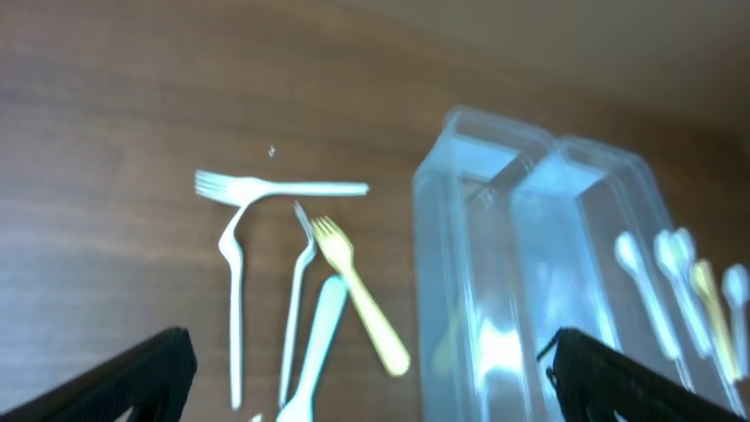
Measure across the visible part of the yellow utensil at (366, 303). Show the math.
True size ≈ 16.1 cm
Edge pixels: (320, 218), (404, 372)
Apparent size = sqrt((404 - 320)^2 + (372 - 218)^2) = 175 px
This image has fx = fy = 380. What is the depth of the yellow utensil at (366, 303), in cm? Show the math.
Distance = focal length * true size / apparent size = 380 * 16.1 / 175 = 35.0 cm
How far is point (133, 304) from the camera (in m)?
0.28
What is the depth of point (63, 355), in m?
0.26
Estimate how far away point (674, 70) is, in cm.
64.3
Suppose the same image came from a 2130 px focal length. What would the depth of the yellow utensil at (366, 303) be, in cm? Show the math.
Distance = focal length * true size / apparent size = 2130 * 16.1 / 175 = 196.0 cm
